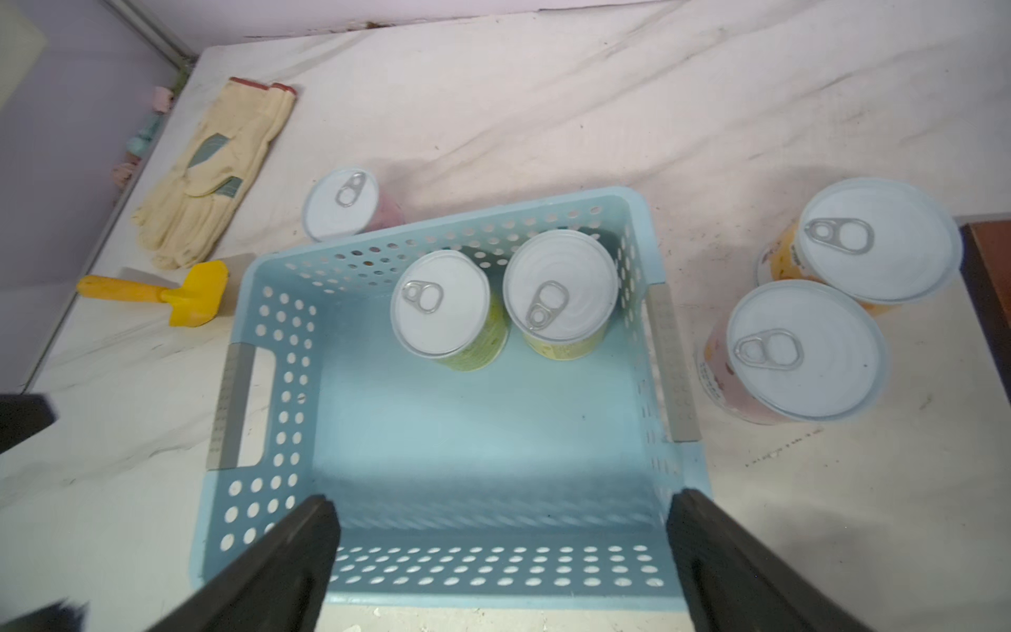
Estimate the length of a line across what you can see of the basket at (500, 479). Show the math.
Physical size ≈ 29.7 cm
Edge pixels: (220, 392), (691, 399)
Size in pixels = √((691 - 220)² + (399 - 392)²) = 471 px
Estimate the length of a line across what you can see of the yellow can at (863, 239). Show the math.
Physical size ≈ 7.3 cm
Edge pixels: (849, 295), (880, 179)
Size in pixels = √((880 - 849)² + (295 - 179)²) = 120 px
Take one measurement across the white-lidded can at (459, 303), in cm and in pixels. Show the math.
Physical size ≈ 7.1 cm
Edge pixels: (412, 353), (486, 276)
Size in pixels = √((486 - 412)² + (353 - 276)²) = 107 px
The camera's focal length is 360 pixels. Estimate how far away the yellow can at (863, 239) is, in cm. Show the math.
Depth = focal length × physical size / size in pixels = 360 × 7.3 / 120 = 21.9 cm
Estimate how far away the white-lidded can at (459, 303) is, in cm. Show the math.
Depth = focal length × physical size / size in pixels = 360 × 7.1 / 107 = 23.9 cm
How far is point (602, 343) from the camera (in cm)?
27.9
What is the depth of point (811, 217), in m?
0.218
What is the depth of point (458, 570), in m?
0.205
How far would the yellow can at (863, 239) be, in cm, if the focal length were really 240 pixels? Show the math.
Depth = focal length × physical size / size in pixels = 240 × 7.3 / 120 = 14.6 cm
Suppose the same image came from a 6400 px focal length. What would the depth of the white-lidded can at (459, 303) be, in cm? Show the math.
Depth = focal length × physical size / size in pixels = 6400 × 7.1 / 107 = 424.7 cm
